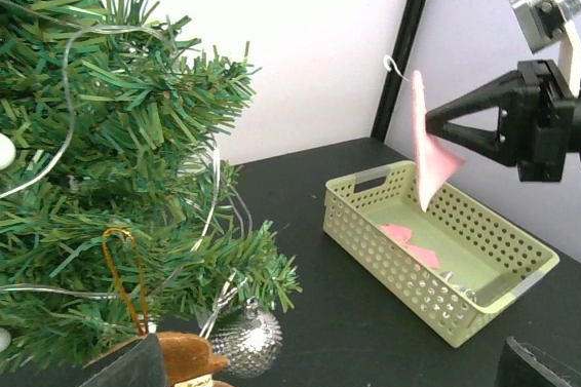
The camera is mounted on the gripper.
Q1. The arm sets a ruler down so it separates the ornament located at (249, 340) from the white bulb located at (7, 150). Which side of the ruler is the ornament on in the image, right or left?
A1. right

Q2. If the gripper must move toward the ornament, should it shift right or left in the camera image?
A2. left

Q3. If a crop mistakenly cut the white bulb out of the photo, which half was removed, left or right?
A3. left

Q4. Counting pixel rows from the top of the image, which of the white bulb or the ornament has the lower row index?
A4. the white bulb

